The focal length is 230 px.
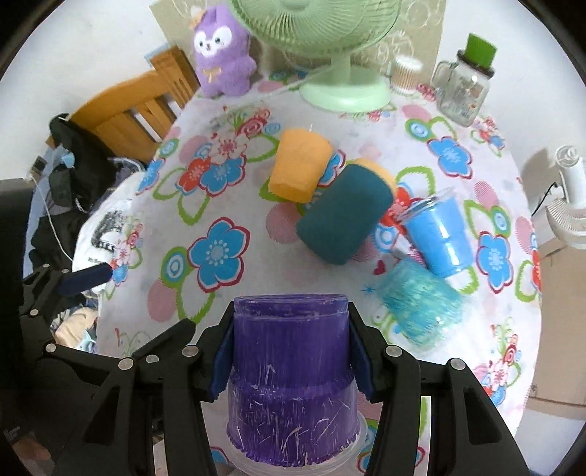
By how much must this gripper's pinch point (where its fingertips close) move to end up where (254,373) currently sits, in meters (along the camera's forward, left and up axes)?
(-0.051, 0.016, -0.011)

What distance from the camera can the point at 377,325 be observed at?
220 mm

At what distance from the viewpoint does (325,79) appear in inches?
12.77

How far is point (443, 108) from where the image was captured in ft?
0.948

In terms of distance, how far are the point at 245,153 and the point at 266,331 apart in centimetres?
30.6

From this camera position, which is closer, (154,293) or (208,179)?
(154,293)

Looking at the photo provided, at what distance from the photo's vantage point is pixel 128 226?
1.042 feet

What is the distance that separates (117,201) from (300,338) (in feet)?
2.213

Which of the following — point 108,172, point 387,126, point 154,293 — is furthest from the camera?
point 108,172

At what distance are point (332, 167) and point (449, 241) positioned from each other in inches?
7.01

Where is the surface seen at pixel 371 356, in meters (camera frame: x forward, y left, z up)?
(0.075, -0.030, -0.040)

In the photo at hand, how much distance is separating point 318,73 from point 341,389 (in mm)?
473

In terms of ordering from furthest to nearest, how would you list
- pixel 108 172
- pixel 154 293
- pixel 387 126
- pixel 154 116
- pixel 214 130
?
pixel 108 172 > pixel 154 116 > pixel 214 130 > pixel 387 126 > pixel 154 293

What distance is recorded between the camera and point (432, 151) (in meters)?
0.275

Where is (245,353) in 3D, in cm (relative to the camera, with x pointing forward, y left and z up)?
(8.3, 1.8, -4.1)

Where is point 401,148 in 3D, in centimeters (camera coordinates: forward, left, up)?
(28.3, -16.4, 15.2)

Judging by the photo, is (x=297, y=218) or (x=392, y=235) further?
(x=297, y=218)

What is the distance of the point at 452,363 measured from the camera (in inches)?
2.46

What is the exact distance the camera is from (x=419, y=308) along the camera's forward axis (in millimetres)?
165

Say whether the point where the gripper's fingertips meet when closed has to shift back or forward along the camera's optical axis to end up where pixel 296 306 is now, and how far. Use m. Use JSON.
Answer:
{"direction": "back", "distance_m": 0.046}

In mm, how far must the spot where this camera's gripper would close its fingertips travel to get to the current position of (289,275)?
123

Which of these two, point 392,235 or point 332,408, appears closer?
point 332,408

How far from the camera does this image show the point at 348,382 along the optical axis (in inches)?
3.27

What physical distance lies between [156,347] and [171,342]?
0.012m

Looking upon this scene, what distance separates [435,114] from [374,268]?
1.083 feet

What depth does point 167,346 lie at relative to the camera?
0.345ft

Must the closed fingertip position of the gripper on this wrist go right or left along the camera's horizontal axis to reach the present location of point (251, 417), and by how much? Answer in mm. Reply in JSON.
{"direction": "left", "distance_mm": 17}
